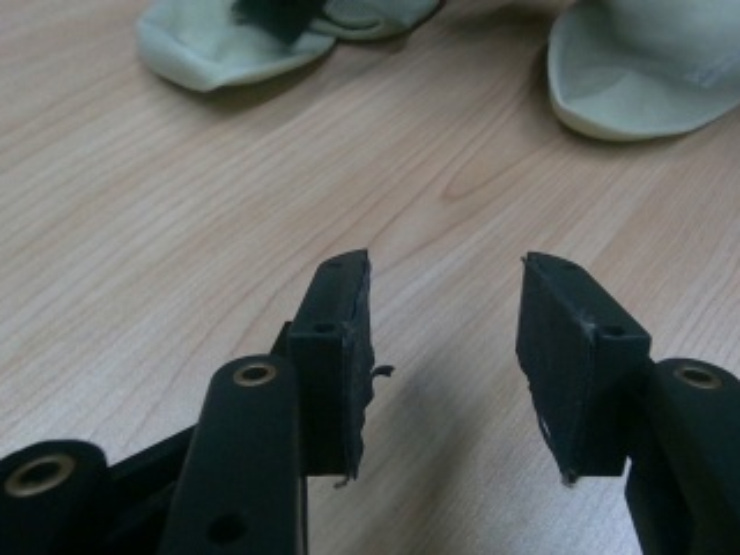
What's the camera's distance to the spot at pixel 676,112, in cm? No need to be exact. around 18 centimetres
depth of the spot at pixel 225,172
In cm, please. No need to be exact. around 16 centimetres
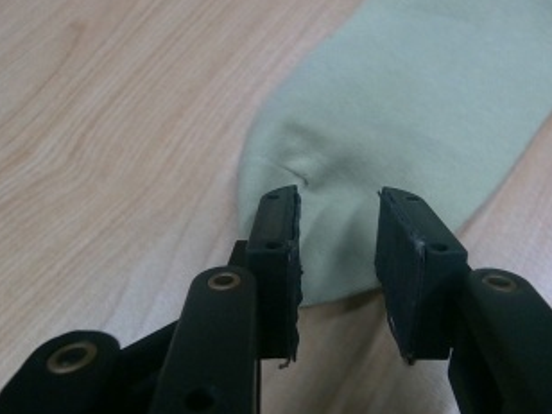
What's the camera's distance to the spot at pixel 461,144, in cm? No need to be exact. around 12 centimetres
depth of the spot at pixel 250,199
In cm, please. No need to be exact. around 11 centimetres
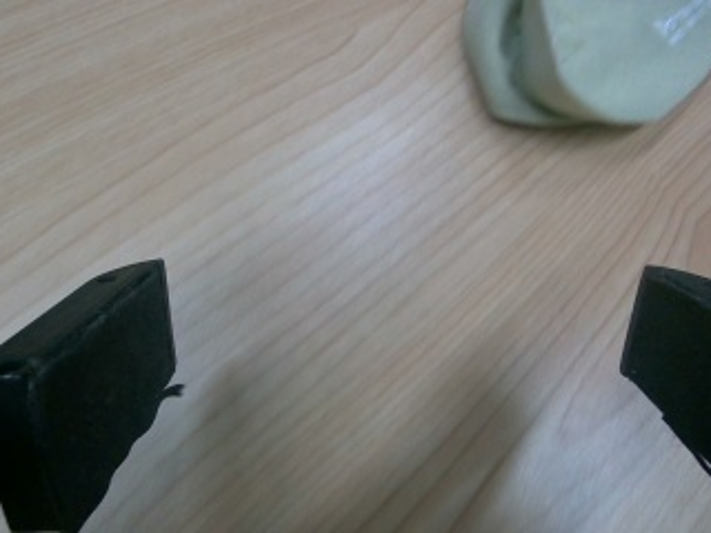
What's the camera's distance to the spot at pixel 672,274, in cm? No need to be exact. around 8 centimetres
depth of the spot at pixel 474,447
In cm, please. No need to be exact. around 11 centimetres
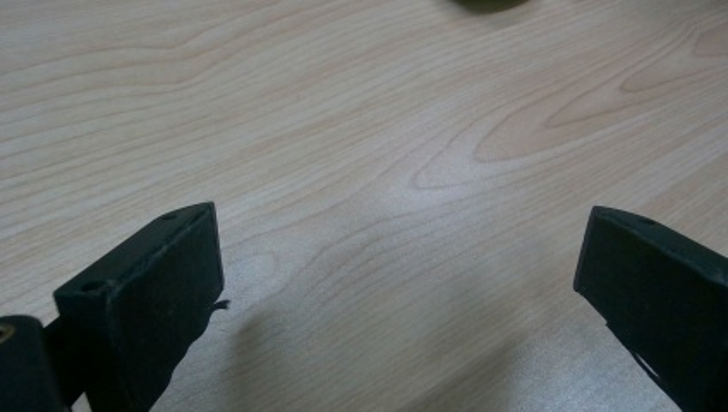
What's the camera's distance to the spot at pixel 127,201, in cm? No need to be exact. around 13 centimetres
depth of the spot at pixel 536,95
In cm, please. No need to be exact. around 17 centimetres
